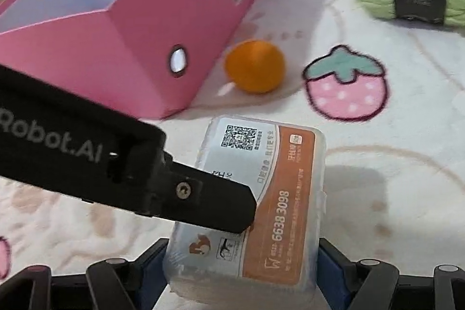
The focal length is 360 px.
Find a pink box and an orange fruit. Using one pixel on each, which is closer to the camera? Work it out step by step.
Pink box: pixel (126, 21), depth ≈ 20.8 cm
Orange fruit: pixel (254, 65), depth ≈ 24.5 cm
Depths: 20.8 < 24.5
Closer: pink box
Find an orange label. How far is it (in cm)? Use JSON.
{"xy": [273, 258], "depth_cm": 12.3}
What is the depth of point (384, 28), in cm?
26.6
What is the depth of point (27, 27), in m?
0.234
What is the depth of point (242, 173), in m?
0.145
